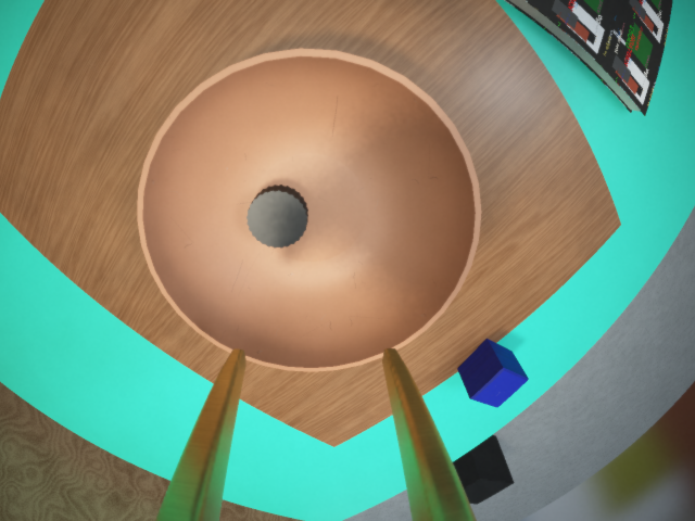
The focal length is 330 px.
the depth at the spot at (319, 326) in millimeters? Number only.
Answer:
187
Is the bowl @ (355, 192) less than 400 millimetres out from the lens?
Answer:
Yep
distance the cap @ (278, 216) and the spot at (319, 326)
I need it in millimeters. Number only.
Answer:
67
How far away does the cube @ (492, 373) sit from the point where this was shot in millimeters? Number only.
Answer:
207
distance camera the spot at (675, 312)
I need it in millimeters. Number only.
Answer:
1449
